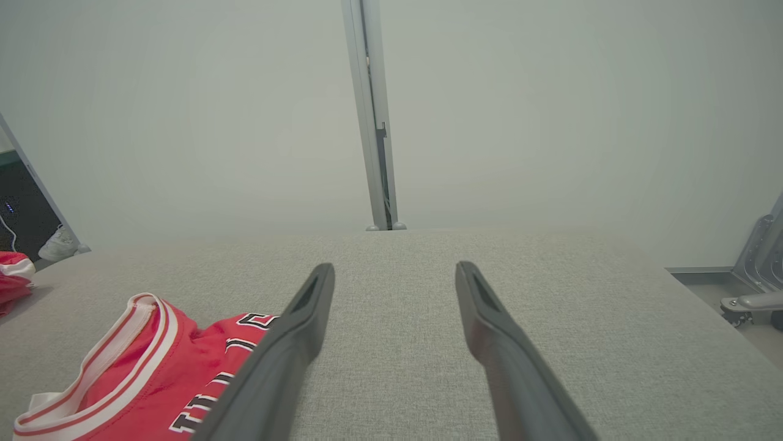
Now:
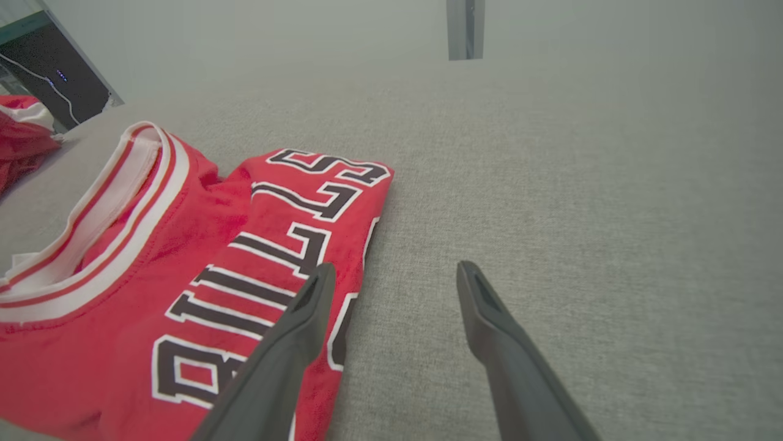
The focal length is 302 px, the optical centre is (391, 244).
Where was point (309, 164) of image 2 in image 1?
[264, 323]
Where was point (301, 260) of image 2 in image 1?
hidden
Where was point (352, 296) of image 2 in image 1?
hidden
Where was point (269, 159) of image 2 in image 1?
[238, 321]
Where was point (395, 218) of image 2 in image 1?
[319, 354]
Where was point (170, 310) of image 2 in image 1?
[172, 425]
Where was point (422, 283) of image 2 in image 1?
[333, 397]
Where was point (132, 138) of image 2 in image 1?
[134, 304]
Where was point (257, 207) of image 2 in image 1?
[231, 355]
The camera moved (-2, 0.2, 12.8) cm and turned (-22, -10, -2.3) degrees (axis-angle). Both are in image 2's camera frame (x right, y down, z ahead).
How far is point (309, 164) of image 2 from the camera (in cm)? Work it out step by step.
Same point in image 1: (264, 323)
Lens distortion: small
With the camera's turn undone = (264, 323) rotated by (22, 10, 2.3) degrees = (324, 200)
Parallax in y = 200 - 164 = 36 px
Pixels from centre = 200 - 244 = -44 px
Depth = (focal length × move down - pixels from centre × move ahead) / parallax = (302 × 0.2 - (-44) × 12.8) / 36 = (60.4 - (-563.2)) / 36 = 623.6 / 36 = 17.3 cm
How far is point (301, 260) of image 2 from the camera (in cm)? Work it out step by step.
Same point in image 1: hidden, so can't triangulate
Estimated depth ≈ 14.0 cm
